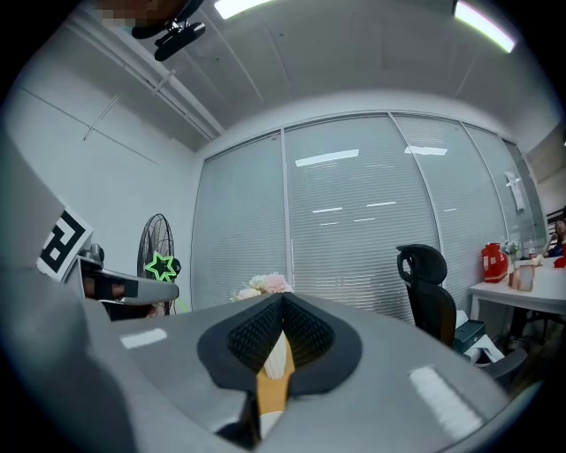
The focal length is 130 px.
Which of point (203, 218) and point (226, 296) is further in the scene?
point (203, 218)

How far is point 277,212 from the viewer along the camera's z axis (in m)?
1.05

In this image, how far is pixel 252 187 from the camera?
1.18m

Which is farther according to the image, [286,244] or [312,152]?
[312,152]

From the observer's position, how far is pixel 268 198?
1.10 m

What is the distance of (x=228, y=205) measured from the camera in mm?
1227

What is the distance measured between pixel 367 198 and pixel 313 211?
1.311 feet

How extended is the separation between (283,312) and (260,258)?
3.096 ft

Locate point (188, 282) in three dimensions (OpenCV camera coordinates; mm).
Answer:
(-1017, 616, 1213)

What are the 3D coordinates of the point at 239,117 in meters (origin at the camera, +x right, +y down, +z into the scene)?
(-0.613, -1.543, 1.538)

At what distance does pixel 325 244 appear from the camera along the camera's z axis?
878mm

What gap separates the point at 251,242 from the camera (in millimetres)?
1064

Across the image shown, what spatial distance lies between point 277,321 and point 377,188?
3.509 ft

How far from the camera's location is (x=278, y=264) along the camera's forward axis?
960 mm

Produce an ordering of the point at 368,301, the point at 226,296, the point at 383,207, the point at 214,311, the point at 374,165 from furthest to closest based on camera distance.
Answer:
the point at 226,296 → the point at 374,165 → the point at 383,207 → the point at 368,301 → the point at 214,311

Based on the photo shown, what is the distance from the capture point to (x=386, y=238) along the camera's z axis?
2.473 feet

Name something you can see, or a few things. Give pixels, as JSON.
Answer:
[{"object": "star", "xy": [161, 266]}]

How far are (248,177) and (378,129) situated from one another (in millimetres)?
1300
